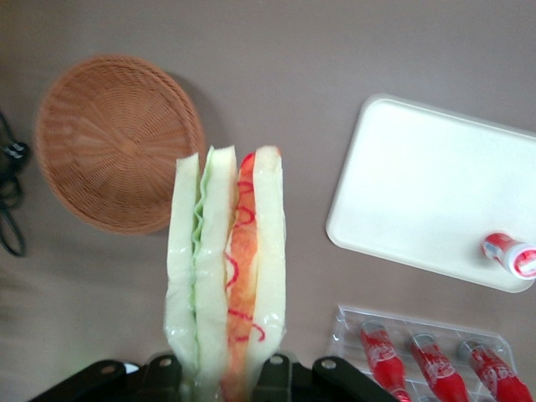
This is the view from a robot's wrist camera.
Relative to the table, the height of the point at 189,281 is 17.8 inches.
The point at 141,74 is 1.7 inches above the table.
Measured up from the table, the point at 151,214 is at 1.3 inches.
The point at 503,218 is 0.0 inches above the table.
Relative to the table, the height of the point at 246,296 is 18.0 inches.
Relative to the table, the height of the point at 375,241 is 0.0 inches.
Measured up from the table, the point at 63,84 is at 1.9 inches.
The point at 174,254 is 17.5 inches above the table.
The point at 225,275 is 17.8 inches above the table.
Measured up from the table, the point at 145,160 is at 0.6 inches.
